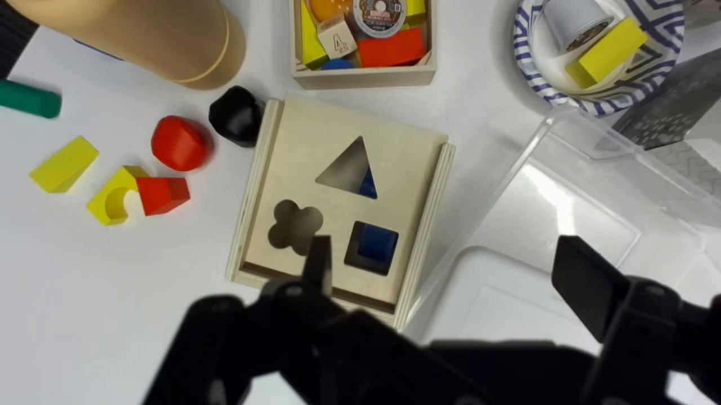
Please tell me the depth of the patterned bowl seen at x=597, y=100 as seen from the camera. Use mm. Roughly is fine. Just the number.
390
The blue block seen at x=378, y=243 width? Use mm. Roughly is fine. Just the number.
27
What's the z-distance of the blue block seen at x=378, y=243 from the camera? Use mm. Roughly is fine. Just the number.
314
